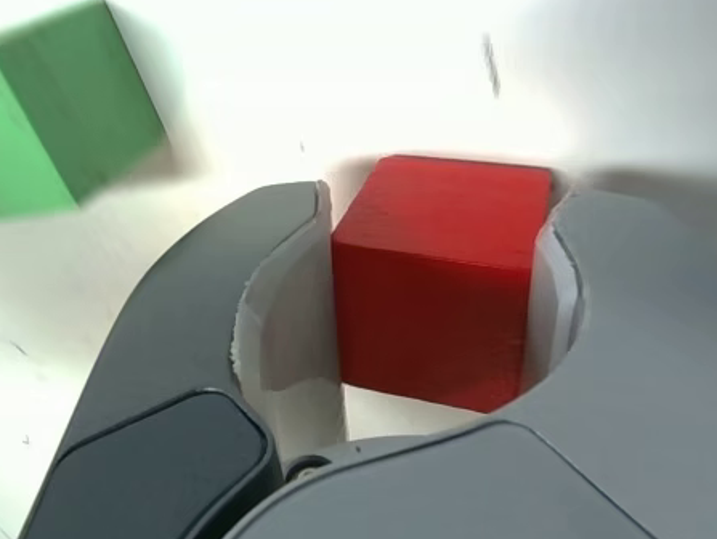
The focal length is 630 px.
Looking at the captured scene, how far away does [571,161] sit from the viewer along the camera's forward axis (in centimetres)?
14.2

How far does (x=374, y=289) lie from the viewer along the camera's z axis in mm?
117

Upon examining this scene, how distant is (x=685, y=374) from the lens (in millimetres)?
68

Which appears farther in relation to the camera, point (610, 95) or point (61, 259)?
point (61, 259)

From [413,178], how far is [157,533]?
0.095 metres

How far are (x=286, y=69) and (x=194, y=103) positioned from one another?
0.029 meters

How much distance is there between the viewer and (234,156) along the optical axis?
0.170 meters

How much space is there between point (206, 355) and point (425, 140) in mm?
90

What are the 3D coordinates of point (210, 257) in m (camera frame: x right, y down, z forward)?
(-0.023, -0.002, 0.095)

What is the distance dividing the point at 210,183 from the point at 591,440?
0.139 metres

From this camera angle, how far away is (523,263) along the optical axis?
108 mm

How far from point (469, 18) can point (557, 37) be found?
0.73 inches

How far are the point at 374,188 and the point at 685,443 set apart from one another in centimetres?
8.4

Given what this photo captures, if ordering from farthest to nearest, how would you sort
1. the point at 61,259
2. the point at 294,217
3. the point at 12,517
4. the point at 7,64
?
the point at 12,517, the point at 61,259, the point at 7,64, the point at 294,217

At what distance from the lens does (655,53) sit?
125mm

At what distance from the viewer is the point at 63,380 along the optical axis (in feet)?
0.869

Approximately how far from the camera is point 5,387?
0.285 metres

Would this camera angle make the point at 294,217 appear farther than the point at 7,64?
No

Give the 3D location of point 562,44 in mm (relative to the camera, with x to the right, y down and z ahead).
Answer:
(42, -46, 129)

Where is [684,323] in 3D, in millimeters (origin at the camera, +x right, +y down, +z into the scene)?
(38, 6, 75)

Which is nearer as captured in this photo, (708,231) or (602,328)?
(602,328)

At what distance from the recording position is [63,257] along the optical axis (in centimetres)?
21.8

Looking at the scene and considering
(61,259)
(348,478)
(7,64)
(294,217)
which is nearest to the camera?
(348,478)
